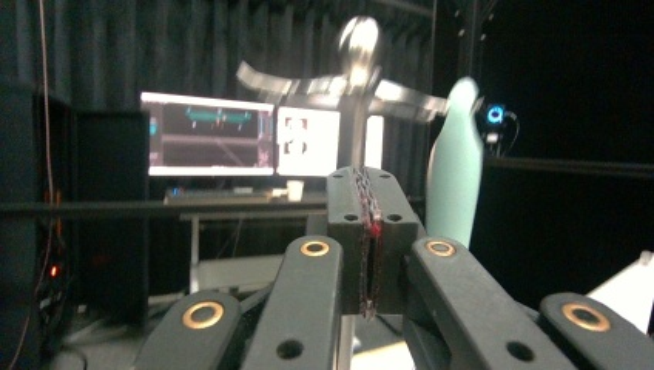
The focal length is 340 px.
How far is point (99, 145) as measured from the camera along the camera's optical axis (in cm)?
158.1

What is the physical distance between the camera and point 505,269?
1402 mm

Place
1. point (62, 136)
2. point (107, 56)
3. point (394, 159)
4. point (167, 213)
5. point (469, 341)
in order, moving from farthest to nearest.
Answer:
point (394, 159) > point (107, 56) > point (62, 136) > point (167, 213) > point (469, 341)

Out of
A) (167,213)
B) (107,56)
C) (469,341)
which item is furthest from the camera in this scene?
(107,56)

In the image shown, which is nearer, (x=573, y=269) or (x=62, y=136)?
(x=573, y=269)

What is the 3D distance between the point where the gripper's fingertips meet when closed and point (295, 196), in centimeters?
127.0

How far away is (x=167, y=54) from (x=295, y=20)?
792mm

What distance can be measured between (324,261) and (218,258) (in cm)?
191.9

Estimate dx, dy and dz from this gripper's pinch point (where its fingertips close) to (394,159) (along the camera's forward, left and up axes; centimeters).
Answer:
(232.6, -47.7, 19.5)

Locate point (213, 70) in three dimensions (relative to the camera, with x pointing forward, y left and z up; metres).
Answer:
(1.935, 0.658, 0.668)

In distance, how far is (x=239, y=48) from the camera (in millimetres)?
1985

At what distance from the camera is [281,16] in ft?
6.757

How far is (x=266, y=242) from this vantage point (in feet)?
6.339

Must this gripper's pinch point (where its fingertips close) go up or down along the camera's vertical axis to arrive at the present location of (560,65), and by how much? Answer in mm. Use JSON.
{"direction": "up", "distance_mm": 441}

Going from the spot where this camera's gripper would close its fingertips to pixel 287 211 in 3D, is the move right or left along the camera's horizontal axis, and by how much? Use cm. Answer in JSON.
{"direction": "left", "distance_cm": 15.1}

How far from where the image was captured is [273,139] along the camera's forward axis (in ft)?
5.531

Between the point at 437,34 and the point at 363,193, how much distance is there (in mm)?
1579

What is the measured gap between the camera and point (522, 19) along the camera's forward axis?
131.1cm

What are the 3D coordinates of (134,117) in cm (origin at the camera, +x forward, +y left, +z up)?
(151.0, 87.2, 30.6)

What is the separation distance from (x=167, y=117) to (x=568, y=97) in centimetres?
158.5

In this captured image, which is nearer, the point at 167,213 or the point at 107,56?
the point at 167,213

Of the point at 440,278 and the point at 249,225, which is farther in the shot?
the point at 249,225

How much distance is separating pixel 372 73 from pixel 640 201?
122.7 cm

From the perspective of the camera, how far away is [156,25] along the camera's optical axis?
5.922 ft

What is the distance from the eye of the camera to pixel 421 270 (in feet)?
0.230

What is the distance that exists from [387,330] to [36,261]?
148.8 centimetres

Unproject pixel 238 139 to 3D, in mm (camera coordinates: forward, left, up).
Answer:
(1610, 427, 221)
